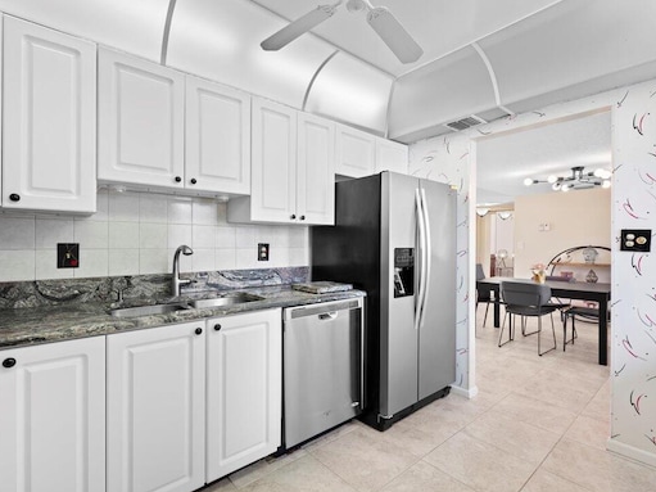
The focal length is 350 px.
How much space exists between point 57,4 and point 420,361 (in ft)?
9.61

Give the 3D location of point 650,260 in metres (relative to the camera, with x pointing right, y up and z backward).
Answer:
(1.86, -0.08, -2.05)

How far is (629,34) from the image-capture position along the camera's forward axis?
1.89 metres

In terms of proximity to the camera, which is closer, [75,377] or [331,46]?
[75,377]

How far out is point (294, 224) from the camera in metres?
2.58

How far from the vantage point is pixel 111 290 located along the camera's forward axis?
1906mm

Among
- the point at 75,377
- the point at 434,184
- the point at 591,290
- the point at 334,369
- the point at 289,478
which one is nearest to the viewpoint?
the point at 75,377

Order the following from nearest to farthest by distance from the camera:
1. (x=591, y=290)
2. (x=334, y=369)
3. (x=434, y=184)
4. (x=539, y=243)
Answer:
1. (x=334, y=369)
2. (x=434, y=184)
3. (x=591, y=290)
4. (x=539, y=243)

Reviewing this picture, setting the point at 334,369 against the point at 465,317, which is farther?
the point at 465,317

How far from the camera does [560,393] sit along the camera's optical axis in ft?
9.78

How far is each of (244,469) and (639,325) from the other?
7.98 ft

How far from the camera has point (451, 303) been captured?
2.85 m

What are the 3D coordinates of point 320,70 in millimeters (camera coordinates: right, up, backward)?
(-59, 1258, -2466)

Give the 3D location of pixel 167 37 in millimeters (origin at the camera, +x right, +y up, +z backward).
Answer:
(-868, 1122, -1840)

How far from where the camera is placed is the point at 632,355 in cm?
211

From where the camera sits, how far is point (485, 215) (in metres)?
9.85

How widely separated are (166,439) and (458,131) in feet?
9.77

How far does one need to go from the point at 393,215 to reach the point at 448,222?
0.70 metres

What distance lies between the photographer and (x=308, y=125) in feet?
8.03

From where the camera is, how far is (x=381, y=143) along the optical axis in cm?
304

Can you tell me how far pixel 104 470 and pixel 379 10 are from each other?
217 centimetres

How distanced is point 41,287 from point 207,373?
952 mm
